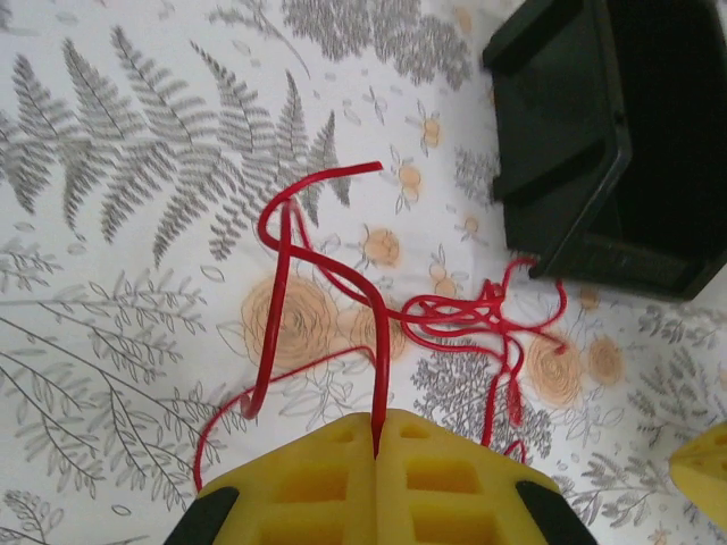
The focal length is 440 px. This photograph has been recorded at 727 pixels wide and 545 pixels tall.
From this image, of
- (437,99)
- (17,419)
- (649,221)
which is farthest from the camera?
(649,221)

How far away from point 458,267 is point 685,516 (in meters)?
0.199

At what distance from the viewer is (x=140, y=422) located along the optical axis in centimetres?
14.9

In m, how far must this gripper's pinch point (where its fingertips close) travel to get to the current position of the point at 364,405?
0.094

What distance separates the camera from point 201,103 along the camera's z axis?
18.8 centimetres

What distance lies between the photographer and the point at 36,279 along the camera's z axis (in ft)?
0.480

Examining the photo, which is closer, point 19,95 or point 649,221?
point 19,95

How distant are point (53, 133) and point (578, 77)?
226 mm

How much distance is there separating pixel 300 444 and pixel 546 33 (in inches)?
9.88

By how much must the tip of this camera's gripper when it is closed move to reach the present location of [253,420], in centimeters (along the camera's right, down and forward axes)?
(-4.4, 2.1, 7.1)

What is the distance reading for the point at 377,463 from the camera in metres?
0.070

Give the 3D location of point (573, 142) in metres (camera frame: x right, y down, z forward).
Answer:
(0.095, -0.060, 0.203)

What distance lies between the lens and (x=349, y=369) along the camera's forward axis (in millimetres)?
186

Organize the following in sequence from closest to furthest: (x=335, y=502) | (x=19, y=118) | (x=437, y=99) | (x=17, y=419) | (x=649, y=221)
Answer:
1. (x=335, y=502)
2. (x=17, y=419)
3. (x=19, y=118)
4. (x=437, y=99)
5. (x=649, y=221)

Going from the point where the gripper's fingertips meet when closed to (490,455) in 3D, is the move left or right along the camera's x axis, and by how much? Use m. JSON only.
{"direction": "right", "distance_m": 0.018}

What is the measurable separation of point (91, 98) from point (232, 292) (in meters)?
0.092

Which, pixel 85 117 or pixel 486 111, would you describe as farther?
pixel 486 111

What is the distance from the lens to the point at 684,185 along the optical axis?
0.261m

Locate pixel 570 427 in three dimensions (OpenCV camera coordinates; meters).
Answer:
(0.107, 0.081, 0.231)

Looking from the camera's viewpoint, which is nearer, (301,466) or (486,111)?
(301,466)

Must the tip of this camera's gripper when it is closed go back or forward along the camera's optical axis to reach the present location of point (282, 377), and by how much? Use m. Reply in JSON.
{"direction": "forward", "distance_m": 0.080}

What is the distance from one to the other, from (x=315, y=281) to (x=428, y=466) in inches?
4.94

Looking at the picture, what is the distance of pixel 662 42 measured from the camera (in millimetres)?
282

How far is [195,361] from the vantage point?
0.161m

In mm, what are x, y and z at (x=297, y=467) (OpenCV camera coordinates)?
(-11, 32, 72)

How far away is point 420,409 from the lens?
196 millimetres

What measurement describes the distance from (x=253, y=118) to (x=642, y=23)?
248 mm
